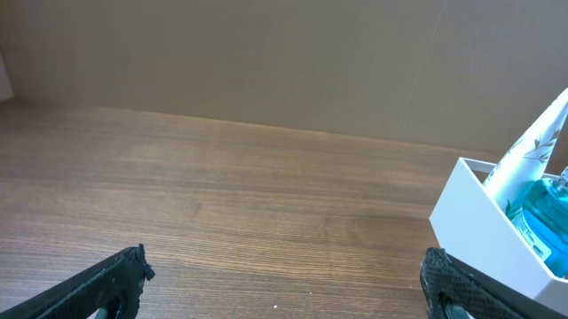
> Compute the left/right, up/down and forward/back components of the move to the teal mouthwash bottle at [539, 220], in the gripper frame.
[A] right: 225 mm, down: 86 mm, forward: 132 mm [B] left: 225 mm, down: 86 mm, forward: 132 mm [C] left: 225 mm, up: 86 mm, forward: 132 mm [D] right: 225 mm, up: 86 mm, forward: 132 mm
A
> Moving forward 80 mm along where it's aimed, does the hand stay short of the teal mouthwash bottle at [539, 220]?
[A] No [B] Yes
B
